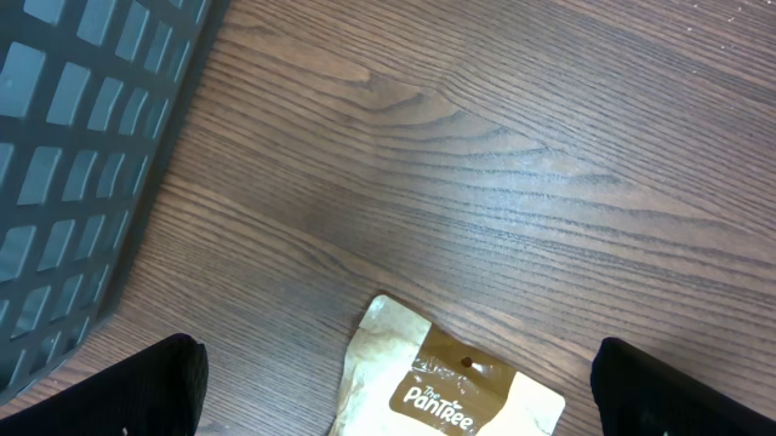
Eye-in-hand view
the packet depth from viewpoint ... 26.2 centimeters.
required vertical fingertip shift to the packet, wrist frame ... Down: 14.4 centimeters.
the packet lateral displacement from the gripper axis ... Right: 2.3 centimeters.
